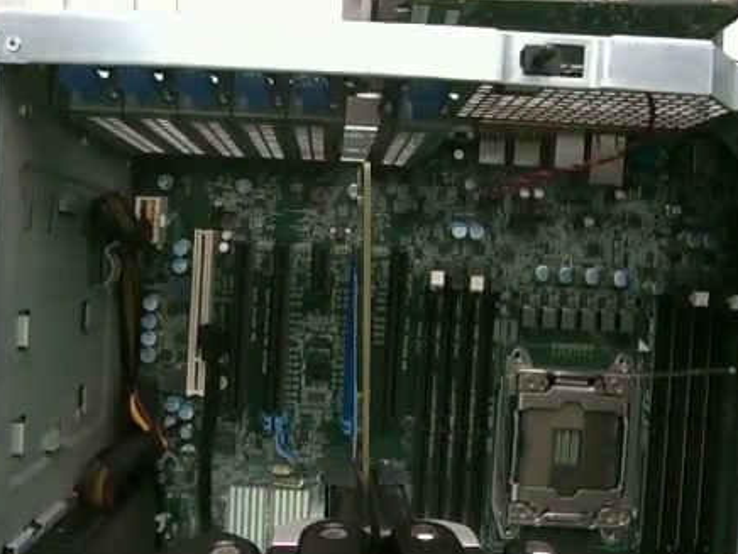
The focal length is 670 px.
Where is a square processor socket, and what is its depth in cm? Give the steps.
Position in the image: (572, 478)
Edge pixels: (567, 526), (572, 372)
Size in the image = √((572 - 567)² + (526 - 372)²) = 154 px
Physical size ≈ 8.2 cm
Distance from the camera = focal length × physical size / size in the image = 670 × 8.2 / 154 = 35.7 cm
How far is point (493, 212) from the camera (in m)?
0.353
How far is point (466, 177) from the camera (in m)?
0.353
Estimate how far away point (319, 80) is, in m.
0.232
